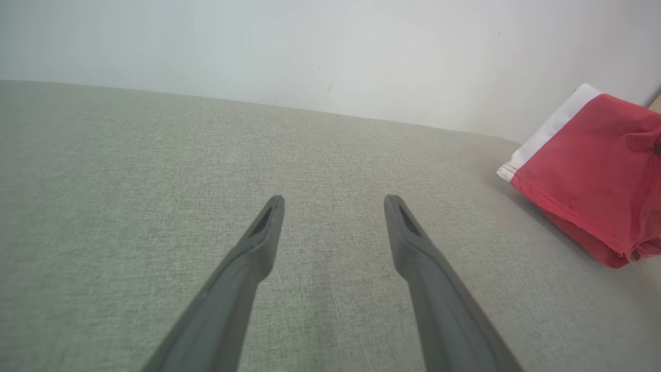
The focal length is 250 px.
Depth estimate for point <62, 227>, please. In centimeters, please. 14.1 centimeters.
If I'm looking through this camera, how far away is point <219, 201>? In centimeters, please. 18.5 centimeters.
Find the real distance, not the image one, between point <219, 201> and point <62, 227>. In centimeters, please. 9.2 centimeters.
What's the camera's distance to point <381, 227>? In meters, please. 0.211 meters.
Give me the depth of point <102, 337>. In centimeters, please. 11.1 centimeters.
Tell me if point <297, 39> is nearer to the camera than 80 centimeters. Yes.
